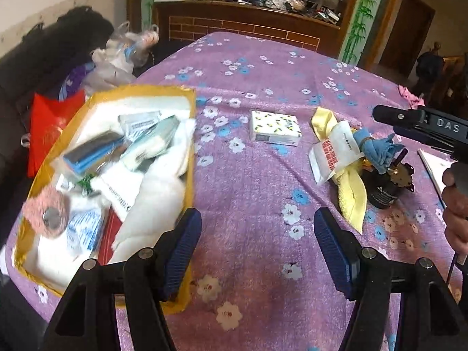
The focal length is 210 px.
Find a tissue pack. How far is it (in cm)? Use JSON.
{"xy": [275, 133], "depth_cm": 29.7}
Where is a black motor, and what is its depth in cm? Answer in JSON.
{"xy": [387, 190], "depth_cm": 23.9}
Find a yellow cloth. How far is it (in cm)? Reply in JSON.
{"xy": [351, 202], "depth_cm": 23.4}
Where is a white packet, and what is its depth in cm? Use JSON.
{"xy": [334, 150], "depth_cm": 26.7}
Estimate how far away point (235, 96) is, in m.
0.339
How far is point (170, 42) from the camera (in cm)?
114.1
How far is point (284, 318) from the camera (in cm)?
15.0
